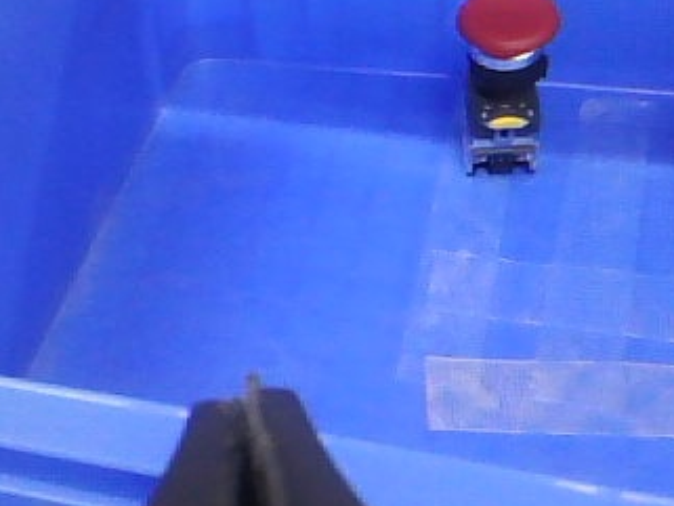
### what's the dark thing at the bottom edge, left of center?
the gripper's fingers

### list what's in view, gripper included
push button switch, blue bin, tape strips, dark gripper

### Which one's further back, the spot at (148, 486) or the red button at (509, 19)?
The red button at (509, 19)

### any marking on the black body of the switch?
Yes, there's a small yellow mark on the black part.

